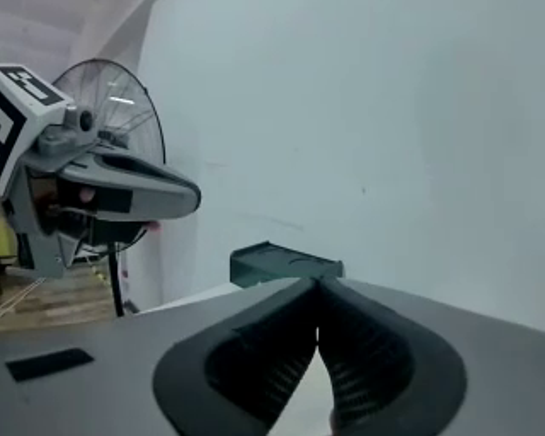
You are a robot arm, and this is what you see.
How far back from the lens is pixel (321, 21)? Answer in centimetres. 58.6
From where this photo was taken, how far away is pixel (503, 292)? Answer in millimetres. 415
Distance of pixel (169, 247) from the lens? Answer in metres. 1.314
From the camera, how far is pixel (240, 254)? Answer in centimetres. 73.4
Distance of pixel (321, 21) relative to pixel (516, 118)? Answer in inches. 22.9
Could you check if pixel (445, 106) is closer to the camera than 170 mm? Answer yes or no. no
